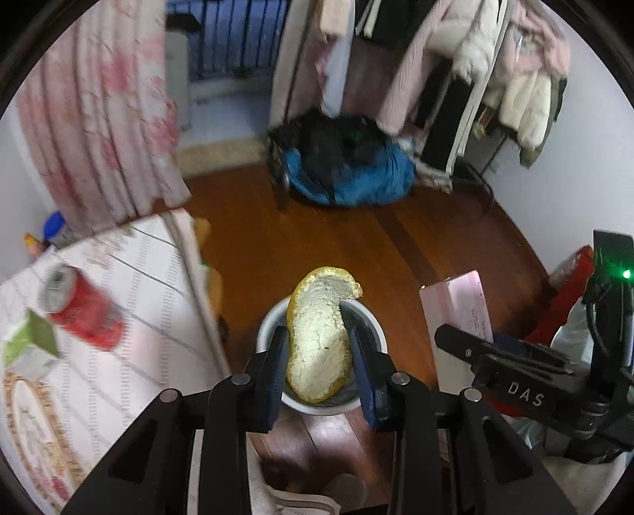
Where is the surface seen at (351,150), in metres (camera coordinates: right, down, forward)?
(0.120, -0.431, 0.814)

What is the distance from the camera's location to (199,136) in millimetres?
1204

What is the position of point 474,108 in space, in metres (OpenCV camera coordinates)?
(0.622, -0.637, 0.662)

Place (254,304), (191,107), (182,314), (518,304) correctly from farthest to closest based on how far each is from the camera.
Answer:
(191,107), (518,304), (254,304), (182,314)

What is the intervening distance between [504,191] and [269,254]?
1.636 meters

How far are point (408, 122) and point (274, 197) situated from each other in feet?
2.979

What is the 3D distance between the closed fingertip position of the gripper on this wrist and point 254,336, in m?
0.607

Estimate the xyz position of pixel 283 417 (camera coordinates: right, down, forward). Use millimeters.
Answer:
(-97, 408, 572)

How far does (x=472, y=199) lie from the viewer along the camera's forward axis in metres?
1.388

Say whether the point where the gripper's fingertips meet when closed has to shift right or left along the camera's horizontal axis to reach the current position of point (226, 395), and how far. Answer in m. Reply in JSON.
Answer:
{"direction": "left", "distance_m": 0.028}

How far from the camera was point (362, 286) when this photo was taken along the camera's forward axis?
84.5cm

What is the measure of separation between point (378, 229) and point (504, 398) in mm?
973

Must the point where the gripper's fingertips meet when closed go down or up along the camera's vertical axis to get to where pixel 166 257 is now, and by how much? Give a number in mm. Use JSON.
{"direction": "up", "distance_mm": 50}

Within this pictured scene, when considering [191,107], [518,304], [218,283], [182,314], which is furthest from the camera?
[191,107]

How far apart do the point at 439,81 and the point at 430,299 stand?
1.212 m

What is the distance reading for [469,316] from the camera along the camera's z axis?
156mm

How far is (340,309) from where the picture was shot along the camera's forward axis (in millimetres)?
130

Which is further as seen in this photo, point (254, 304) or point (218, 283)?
point (254, 304)

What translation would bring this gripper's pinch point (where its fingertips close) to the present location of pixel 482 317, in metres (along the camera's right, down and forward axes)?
(0.132, 0.005, 0.030)

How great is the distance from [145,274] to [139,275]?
0.010m

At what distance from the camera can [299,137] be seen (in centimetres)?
90.9

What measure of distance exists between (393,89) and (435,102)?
52.2 cm

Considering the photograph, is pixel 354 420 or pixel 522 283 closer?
pixel 354 420

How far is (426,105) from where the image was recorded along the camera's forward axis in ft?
3.258

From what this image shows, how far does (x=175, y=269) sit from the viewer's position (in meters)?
0.280

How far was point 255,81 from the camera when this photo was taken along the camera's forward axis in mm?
1792

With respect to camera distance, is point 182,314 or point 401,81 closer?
point 182,314
